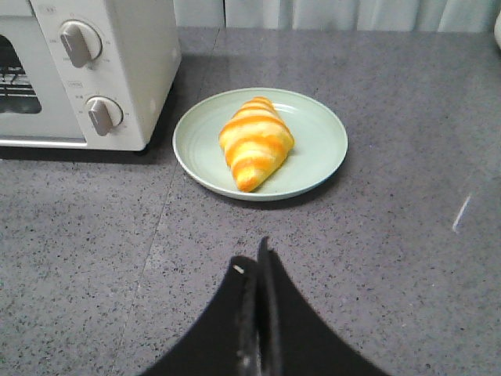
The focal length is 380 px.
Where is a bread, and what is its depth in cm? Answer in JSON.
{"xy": [256, 140], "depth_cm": 40.1}
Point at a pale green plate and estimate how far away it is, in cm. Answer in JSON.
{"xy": [317, 154], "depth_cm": 44.1}
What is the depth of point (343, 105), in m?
0.523
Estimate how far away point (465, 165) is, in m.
0.435
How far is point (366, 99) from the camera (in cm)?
53.2
